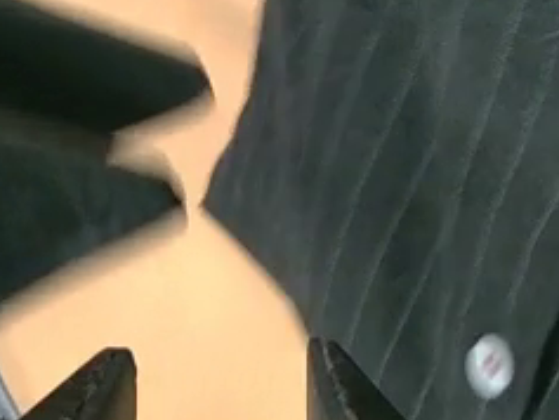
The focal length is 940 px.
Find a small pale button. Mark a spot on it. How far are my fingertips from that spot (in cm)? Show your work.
Where the fingertips would meet: at (219, 366), depth ~ 14.9 cm
Small pale button: at (489, 364), depth ~ 24.0 cm
Forward = object depth - fingertip depth = 24.0 - 14.9 = 9.1 cm
Right of the fingertips ~ 6.6 cm
Down from the fingertips ~ 1.1 cm
Distance = sqrt(forward**2 + right**2 + down**2) = sqrt(9.1**2 + 6.6**2 + 1.1**2) = 11.3 cm
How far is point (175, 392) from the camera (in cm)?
39.1
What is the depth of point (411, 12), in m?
0.26
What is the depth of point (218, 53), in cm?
36.1
